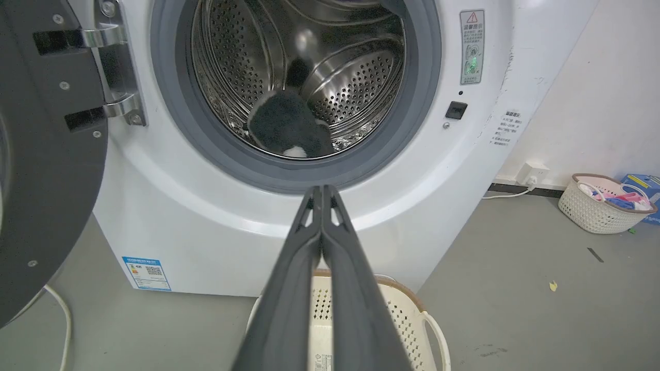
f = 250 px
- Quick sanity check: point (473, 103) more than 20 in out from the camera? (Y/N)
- N
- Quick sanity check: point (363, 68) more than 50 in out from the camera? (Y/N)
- N
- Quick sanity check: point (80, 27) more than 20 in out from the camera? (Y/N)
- N
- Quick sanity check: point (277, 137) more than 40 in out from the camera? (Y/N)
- N
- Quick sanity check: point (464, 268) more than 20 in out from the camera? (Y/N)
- Y
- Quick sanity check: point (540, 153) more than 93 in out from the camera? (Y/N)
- N
